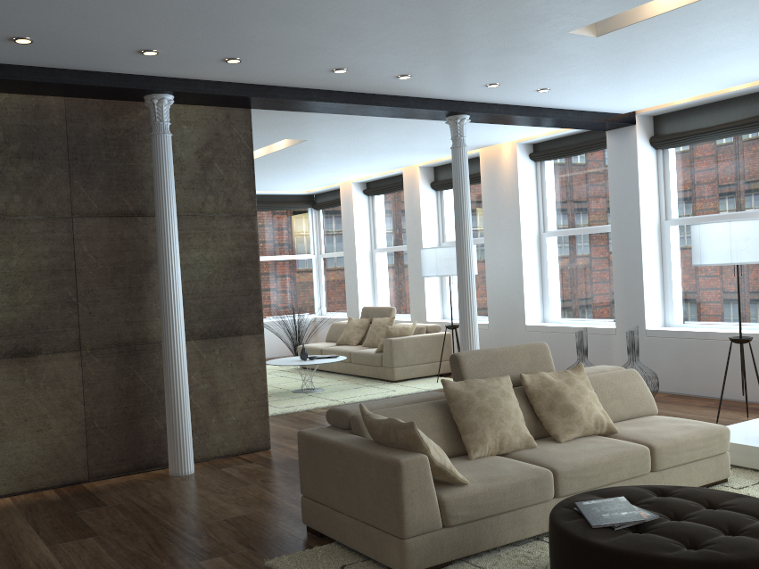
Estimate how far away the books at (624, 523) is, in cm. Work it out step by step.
Edges: (577, 511), (654, 513)
Physical size ≈ 32.9 cm
Apparent size = √((654 - 577)² + (513 - 511)²) = 77 px
Focal length ≈ 790 px
Depth = focal length · physical size / apparent size = 790 · 32.9 / 77 = 337.5 cm
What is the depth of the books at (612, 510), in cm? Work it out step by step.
Edges: (588, 521), (650, 513)
Physical size ≈ 27.0 cm
Apparent size = √((650 - 588)² + (521 - 513)²) = 63 px
Depth = focal length · physical size / apparent size = 790 · 27.0 / 63 = 338.6 cm
